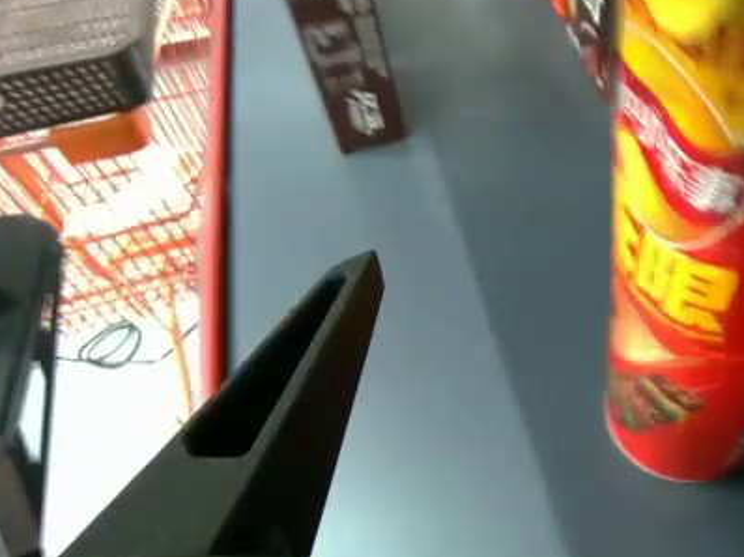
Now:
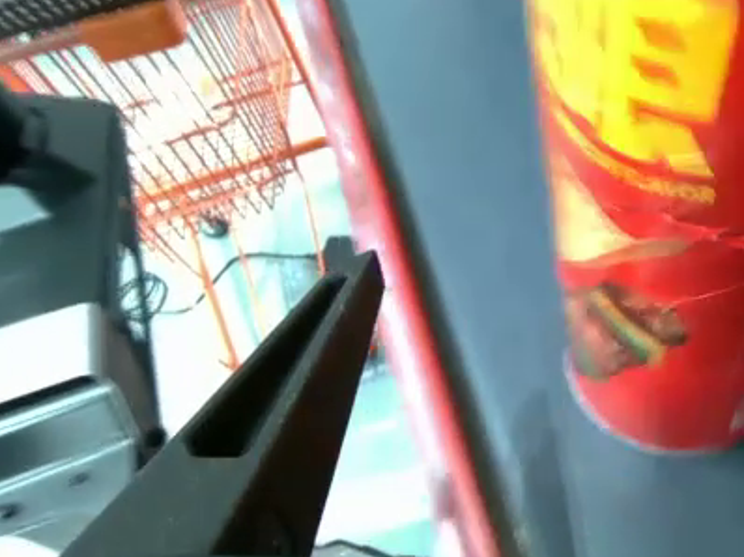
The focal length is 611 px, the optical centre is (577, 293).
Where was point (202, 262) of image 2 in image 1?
[175, 319]
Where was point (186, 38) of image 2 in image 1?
[152, 142]
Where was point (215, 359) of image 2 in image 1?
[175, 413]
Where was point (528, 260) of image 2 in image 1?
hidden
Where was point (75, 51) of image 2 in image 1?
[44, 153]
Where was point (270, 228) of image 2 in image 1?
hidden
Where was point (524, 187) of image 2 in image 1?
hidden
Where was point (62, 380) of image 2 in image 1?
out of view
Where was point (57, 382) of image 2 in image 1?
out of view
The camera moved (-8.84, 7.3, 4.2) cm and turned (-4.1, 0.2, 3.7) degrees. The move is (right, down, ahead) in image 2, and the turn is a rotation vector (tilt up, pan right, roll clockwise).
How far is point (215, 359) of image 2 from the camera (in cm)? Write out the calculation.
Match in image 1: (175, 413)
Lens distortion: small
Corrected for the turn = (175, 413) rotated by (4.1, -0.2, -3.7) degrees = (184, 394)
Shift in y = 394 - 359 = 35 px
Pixels from centre = 394 - 293 = 101 px
Depth = (focal length * move down - pixels from centre * move ahead) / shift = (611 * 7.3 - 101 * 4.2) / 35 = (4460.3 - 424.2) / 35 = 4036.1 / 35 = 115.3 cm
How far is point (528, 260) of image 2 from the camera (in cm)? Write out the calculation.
Match in image 1: hidden, so can't triangulate
Estimated depth ≈ 22.0 cm
